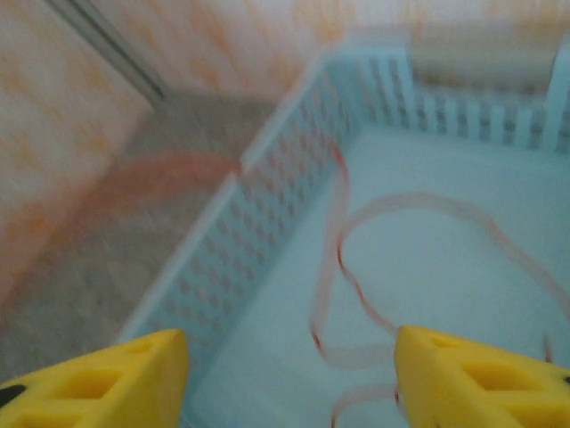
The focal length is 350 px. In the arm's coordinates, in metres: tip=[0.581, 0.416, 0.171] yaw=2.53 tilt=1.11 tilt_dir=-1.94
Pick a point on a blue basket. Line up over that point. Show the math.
Blue basket: at (357, 88)
Spot straight below the gripper: (397, 397)
Gap right in the image ≈ 0.016 m (measured in the arm's xy plane; from this camera angle, the point appears left of the landing spot)
Gap up in the image ≈ 0.205 m
Image right, in the arm's axes = (cos(yaw), sin(yaw)) = (cos(2.53), sin(2.53)) = (-0.819, 0.574)
Image up, in the arm's axes = (-sin(yaw), cos(yaw)) = (-0.574, -0.819)
Move = gap right × image right + gap up × image up = 0.016 × (-0.819, 0.574) + 0.205 × (-0.574, -0.819) = (-0.131, -0.159) m
Goal = tip + move = (0.581, 0.416) + (-0.131, -0.159) = (0.450, 0.257) m
Distance to move = √((-0.131)² + (-0.159)²) = 0.206 m
Lined up before the move (within 0.02 m)? 0.206 ≥ 0.02, so no
